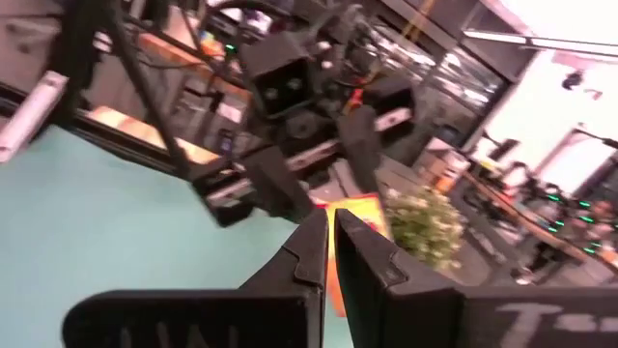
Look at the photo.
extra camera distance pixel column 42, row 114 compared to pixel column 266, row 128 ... 22.8 cm
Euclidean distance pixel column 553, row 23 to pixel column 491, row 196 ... 236.0 cm
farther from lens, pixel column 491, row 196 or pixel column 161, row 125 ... pixel column 491, row 196
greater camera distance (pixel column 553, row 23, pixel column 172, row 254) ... pixel column 553, row 23
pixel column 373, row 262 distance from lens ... 6.8 cm
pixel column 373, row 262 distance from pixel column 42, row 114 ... 58.7 cm
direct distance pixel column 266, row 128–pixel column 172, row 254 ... 29.1 cm
